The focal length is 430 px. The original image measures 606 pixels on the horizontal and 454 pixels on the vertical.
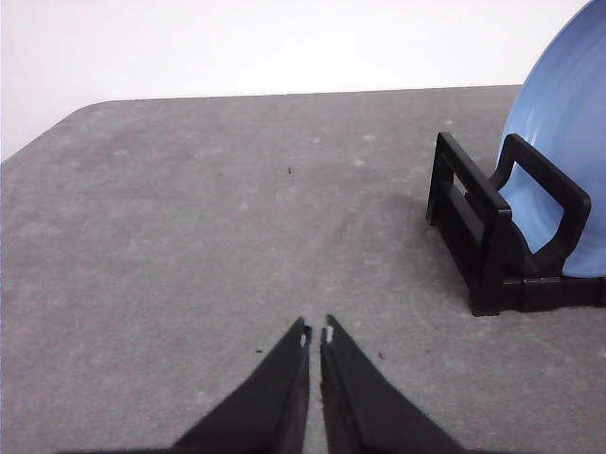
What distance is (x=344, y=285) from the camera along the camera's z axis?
30.9cm

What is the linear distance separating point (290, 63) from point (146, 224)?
15.92 inches

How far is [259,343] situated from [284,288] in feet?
0.17

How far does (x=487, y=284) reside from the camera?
268 mm

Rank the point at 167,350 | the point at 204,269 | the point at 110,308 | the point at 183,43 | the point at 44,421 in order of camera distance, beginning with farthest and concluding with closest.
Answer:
1. the point at 183,43
2. the point at 204,269
3. the point at 110,308
4. the point at 167,350
5. the point at 44,421

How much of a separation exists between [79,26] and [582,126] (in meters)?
0.68

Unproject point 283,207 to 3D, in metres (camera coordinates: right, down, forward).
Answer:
(-0.030, -0.018, 0.403)

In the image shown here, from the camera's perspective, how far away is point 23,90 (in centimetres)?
69.9

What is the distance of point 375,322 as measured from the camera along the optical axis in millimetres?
278

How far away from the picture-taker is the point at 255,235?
368 mm

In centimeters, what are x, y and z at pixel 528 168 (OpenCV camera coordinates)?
(15.1, -4.1, 30.6)

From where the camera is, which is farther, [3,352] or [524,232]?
[524,232]

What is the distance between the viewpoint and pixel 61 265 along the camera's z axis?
1.124 ft

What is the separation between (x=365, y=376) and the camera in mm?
90

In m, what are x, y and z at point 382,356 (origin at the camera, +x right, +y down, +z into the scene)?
(0.040, 0.077, 0.255)

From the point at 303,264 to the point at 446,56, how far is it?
1.643 ft

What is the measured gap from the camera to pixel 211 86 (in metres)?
0.70

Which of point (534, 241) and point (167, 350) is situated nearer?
point (167, 350)

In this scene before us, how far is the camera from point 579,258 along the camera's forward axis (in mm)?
276

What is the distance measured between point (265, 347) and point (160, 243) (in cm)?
15.2

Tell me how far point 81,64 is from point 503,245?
69.4cm

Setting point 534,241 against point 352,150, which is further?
point 352,150

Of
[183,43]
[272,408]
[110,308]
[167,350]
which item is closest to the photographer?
[272,408]
